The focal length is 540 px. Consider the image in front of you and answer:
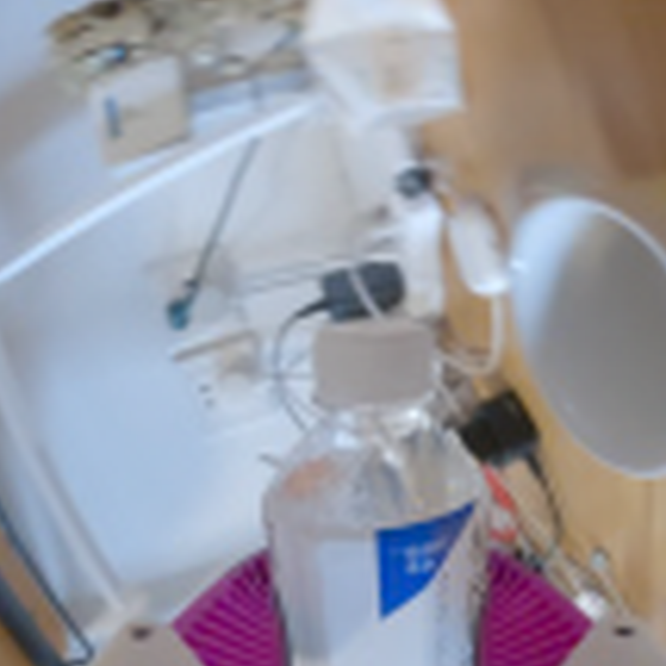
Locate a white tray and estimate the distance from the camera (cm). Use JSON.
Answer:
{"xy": [52, 351], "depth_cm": 49.0}

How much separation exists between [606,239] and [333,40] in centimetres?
23.1

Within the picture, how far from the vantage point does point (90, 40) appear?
1.026ft

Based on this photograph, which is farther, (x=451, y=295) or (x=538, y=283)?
(x=451, y=295)

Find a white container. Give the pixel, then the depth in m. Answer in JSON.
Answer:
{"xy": [376, 21], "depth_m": 0.298}

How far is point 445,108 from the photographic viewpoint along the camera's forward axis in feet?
1.049

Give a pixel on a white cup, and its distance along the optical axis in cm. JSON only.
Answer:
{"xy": [662, 308], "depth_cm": 17.8}

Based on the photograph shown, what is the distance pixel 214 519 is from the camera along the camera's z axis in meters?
0.559

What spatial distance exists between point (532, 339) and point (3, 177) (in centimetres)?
50.3

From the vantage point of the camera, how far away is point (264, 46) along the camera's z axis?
0.391 meters

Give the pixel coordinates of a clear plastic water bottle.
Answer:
[382, 557]

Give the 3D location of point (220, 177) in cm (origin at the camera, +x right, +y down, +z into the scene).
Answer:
(-10.9, -14.9, 50.1)

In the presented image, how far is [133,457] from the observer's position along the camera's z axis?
527mm

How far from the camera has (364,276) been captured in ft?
1.475

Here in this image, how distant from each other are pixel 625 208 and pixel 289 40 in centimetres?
35.7

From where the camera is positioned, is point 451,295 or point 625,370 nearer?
point 625,370

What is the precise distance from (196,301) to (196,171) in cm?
12.6

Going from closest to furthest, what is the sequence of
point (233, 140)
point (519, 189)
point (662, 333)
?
point (662, 333) < point (519, 189) < point (233, 140)

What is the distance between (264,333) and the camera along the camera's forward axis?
53.7 cm

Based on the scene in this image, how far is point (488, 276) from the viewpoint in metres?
0.340

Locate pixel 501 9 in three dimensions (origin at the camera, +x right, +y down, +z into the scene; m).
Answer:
(0.088, -0.177, 0.247)
